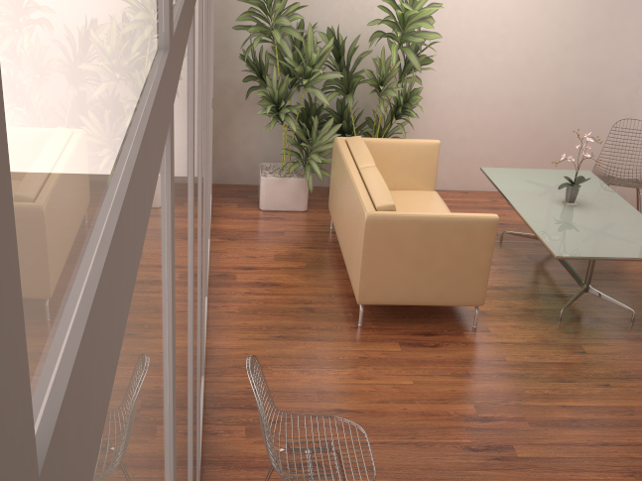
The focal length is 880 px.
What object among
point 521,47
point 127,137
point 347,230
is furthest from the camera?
point 521,47

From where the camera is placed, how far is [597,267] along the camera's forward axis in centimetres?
707

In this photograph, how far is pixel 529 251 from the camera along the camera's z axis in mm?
7283

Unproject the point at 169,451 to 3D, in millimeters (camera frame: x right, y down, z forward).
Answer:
(-254, 354, 1436)

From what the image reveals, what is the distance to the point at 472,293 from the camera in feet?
19.1

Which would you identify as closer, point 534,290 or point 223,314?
point 223,314

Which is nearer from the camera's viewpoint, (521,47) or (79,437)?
(79,437)

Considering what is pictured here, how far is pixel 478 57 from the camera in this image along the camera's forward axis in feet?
26.7

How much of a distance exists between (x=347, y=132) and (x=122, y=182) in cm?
729

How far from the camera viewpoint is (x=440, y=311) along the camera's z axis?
20.1 ft

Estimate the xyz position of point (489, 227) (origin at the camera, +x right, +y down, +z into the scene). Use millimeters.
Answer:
(1071, -78, 5665)

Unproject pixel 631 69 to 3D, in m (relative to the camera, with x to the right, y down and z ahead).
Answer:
(2.84, -1.55, 8.35)

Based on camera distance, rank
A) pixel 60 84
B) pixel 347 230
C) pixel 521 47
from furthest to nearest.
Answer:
pixel 521 47 → pixel 347 230 → pixel 60 84

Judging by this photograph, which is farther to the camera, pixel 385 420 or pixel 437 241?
pixel 437 241

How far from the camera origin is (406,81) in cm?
763

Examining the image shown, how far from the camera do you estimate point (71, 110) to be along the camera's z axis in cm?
46

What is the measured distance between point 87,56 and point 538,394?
5.01 m

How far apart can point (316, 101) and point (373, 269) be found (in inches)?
114

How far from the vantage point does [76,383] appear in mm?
435

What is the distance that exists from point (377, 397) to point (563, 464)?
108 cm

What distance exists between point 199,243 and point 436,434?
6.45ft

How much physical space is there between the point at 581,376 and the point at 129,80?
511cm

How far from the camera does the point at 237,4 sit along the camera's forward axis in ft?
25.4
